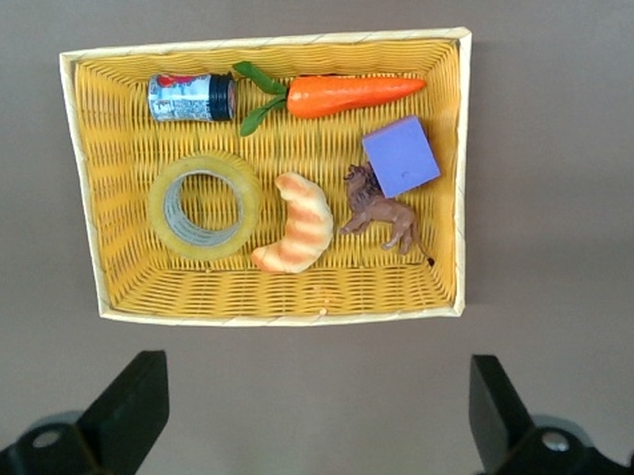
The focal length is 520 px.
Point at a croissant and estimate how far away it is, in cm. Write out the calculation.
Position in the image: (308, 233)
Edges: (283, 272), (311, 182)
Size in pixels = sqrt((311 - 283)^2 + (272 - 182)^2) = 94 px
True size: about 10.4 cm
Depth = focal length * true size / size in pixels = 520 * 10.4 / 94 = 57.5 cm
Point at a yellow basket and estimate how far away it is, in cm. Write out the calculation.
Position in the image: (361, 282)
Edges: (82, 193), (464, 171)
Size in pixels = sqrt((464 - 82)^2 + (193 - 171)^2) = 383 px
True size: about 38.4 cm
Depth = focal length * true size / size in pixels = 520 * 38.4 / 383 = 52.1 cm
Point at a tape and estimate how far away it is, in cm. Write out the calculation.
Position in the image: (196, 242)
Edges: (151, 220), (259, 193)
Size in pixels = sqrt((259 - 151)^2 + (220 - 193)^2) = 111 px
True size: about 11.5 cm
Depth = focal length * true size / size in pixels = 520 * 11.5 / 111 = 53.9 cm
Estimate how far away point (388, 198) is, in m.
0.55
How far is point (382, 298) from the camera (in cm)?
55.3
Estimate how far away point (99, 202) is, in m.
0.54
